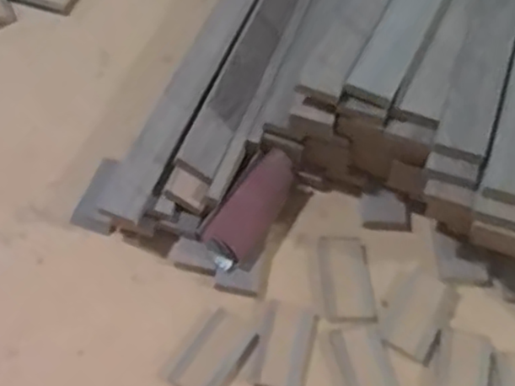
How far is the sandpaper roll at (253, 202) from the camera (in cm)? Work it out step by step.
Opposite edges: (292, 162), (215, 267)
Real size: about 12.1 cm
Apparent size = sqrt((292 - 215)^2 + (267 - 162)^2) = 130 px
Focal length: about 670 px
Depth = focal length * real size / apparent size = 670 * 12.1 / 130 = 62.4 cm
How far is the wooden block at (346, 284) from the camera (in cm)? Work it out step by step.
Opposite edges: (340, 236), (351, 321)
Real size: about 7.7 cm
Apparent size = sqrt((351 - 340)^2 + (321 - 236)^2) = 86 px
Depth = focal length * real size / apparent size = 670 * 7.7 / 86 = 60.0 cm
